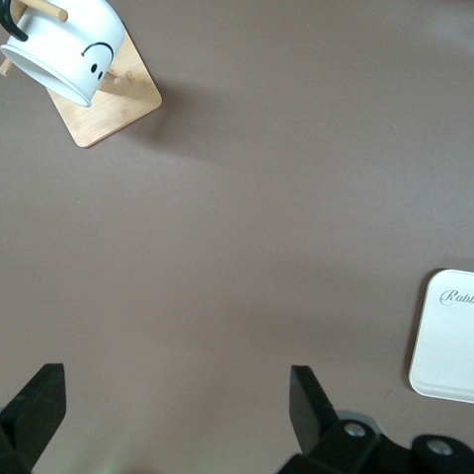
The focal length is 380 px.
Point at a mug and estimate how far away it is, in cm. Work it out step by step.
Pixel: (67, 56)
Edge pixels: (3, 53), (116, 53)
Size in the image = 116 - 3 = 113 px
Physical size ~ 10.4 cm
Depth = focal length * physical size / size in the image = 380 * 10.4 / 113 = 35.0 cm
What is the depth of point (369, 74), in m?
0.606
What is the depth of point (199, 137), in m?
0.630
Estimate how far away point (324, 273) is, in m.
0.642
